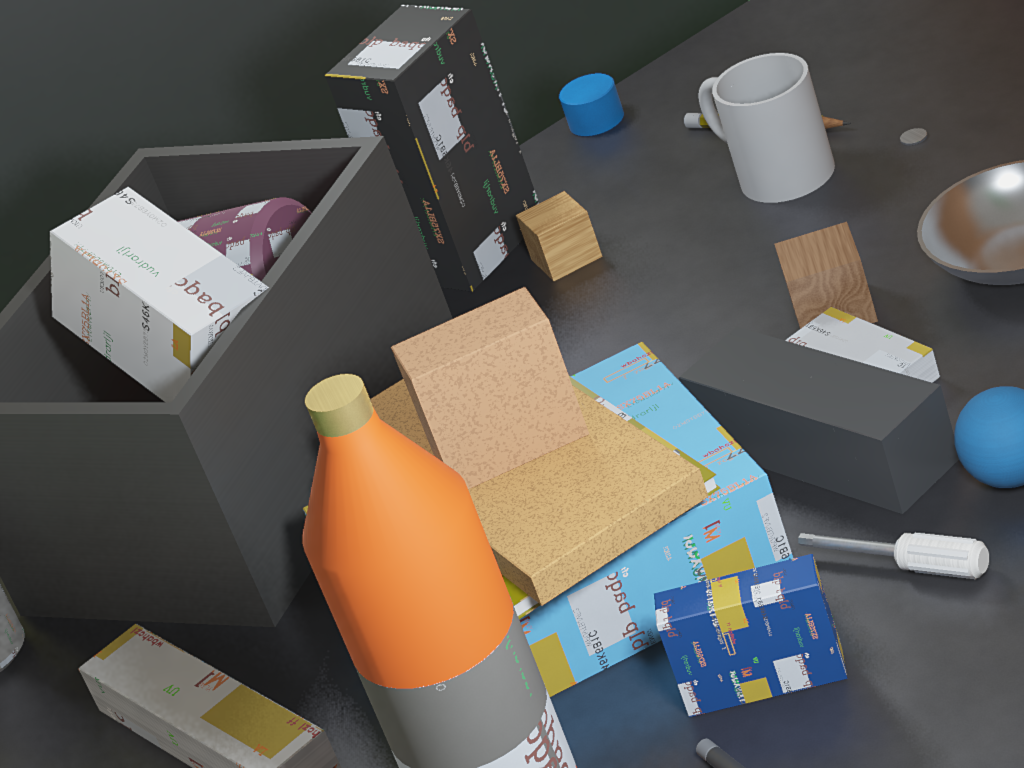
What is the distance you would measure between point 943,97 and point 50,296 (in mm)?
659

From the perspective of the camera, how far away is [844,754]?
1.549 metres

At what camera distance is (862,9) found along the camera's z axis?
222.0cm

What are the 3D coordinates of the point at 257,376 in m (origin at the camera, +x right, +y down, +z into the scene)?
(-0.158, -0.005, 1.781)

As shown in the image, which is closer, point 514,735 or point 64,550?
point 514,735

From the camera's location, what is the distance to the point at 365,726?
169.1cm

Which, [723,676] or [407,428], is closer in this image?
[723,676]

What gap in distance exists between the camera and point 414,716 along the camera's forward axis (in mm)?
1466

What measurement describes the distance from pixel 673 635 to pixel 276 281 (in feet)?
1.257

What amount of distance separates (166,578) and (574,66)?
0.919 meters

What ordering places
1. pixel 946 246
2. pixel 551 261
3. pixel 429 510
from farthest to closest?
pixel 551 261 > pixel 946 246 > pixel 429 510

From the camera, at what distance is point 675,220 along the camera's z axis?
2.050 metres

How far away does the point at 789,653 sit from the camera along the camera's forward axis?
5.203 ft

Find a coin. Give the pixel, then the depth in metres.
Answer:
[913, 136], 2.041 metres

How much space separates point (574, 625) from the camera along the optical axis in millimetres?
1645

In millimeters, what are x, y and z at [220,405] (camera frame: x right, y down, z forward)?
(-177, 13, 1746)

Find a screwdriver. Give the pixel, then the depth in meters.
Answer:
[917, 552], 1.638 meters

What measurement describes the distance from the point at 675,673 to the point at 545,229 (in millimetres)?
505

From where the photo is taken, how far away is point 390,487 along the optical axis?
1407mm
